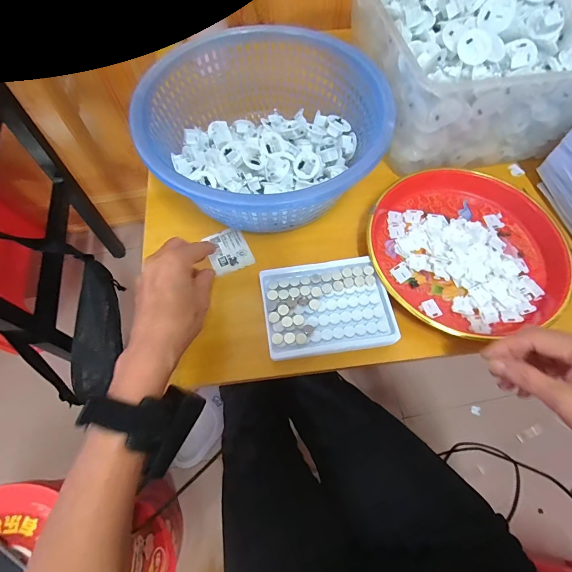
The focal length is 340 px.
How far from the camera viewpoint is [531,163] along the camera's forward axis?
0.469 metres

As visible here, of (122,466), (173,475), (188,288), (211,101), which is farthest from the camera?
(173,475)

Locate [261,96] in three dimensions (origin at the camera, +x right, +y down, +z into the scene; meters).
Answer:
(-0.035, -0.269, 0.479)

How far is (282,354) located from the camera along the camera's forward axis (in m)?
0.331

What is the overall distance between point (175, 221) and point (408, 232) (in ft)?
0.942

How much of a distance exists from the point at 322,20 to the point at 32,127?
0.558m

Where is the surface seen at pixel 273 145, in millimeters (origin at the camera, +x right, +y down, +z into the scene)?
(-16, -181, 434)

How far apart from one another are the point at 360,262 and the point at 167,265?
205mm

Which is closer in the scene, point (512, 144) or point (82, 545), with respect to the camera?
point (82, 545)

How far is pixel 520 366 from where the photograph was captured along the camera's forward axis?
0.903 ft

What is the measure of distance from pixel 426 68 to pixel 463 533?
1.633 feet

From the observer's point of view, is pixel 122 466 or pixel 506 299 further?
pixel 506 299

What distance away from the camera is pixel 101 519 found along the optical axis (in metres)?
0.200

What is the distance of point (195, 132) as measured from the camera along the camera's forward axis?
43.6 cm

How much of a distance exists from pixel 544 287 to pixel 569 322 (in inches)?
2.17

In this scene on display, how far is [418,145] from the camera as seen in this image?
40.9 cm

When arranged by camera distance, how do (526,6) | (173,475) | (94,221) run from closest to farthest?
(526,6) → (173,475) → (94,221)

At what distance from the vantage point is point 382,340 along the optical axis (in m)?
0.338

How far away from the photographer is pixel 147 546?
0.522 m

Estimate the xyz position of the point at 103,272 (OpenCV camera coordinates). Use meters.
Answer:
(-0.356, -0.027, 0.659)

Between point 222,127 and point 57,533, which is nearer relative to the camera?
point 57,533

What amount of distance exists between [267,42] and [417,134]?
0.224 meters

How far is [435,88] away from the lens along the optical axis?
330 millimetres
